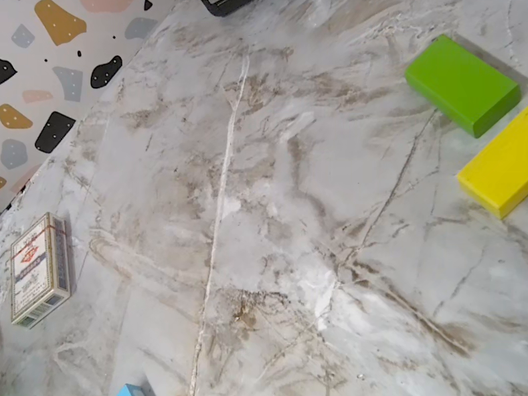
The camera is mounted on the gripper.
[request] Tell me the actual length of the green block.
[reply] About 61 millimetres
